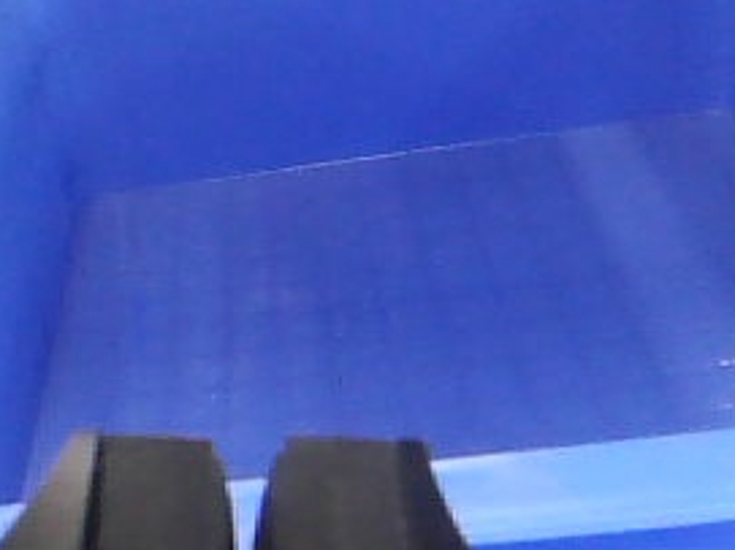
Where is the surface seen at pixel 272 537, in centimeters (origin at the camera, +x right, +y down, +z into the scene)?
(-0.7, 2.0, 10.1)

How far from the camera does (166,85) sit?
572 millimetres

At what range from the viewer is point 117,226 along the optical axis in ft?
1.880

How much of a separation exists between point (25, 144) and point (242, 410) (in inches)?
5.38

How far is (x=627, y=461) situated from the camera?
17.0 cm

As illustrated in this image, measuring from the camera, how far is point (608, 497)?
16.4 cm

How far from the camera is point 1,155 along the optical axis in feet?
1.496

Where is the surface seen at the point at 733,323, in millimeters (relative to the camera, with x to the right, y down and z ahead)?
(119, 16, 460)

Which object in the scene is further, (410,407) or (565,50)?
(565,50)

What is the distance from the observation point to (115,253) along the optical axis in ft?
1.806

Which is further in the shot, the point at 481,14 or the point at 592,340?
the point at 481,14

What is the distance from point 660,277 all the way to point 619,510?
0.338 m

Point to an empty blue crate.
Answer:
(451, 264)

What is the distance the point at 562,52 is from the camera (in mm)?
579

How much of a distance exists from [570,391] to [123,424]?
0.489 feet

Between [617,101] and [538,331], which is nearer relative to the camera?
[538,331]

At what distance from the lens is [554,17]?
0.571 metres

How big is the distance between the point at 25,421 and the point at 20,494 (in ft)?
0.083
